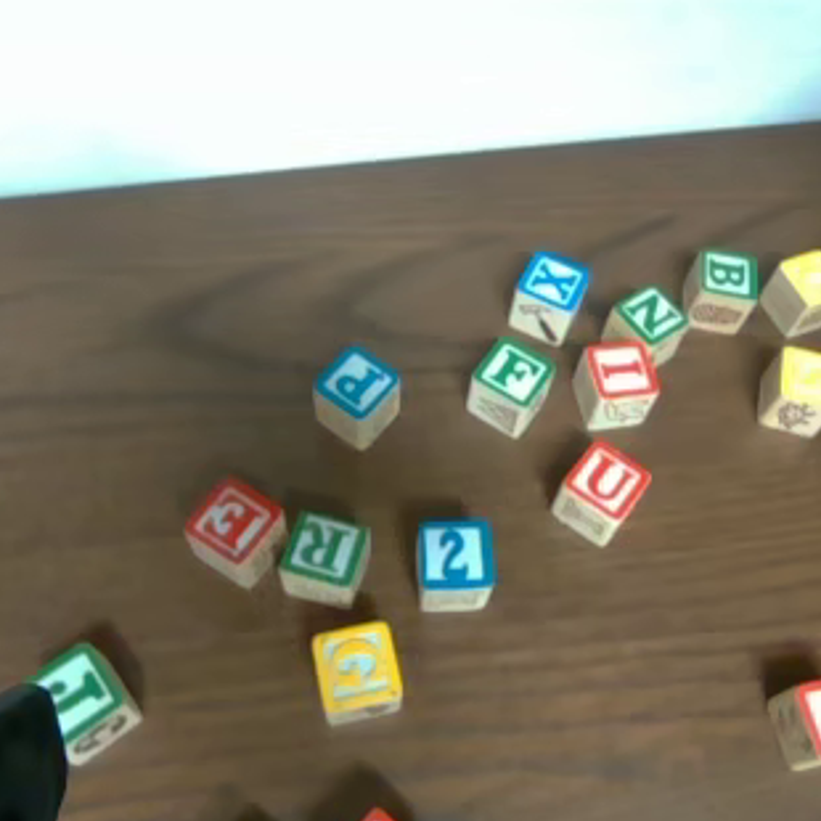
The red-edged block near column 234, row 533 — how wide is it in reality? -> 0.036 m
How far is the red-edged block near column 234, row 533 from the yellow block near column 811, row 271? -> They're about 0.317 m apart.
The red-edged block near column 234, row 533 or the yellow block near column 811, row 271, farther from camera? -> The yellow block sits farther back.
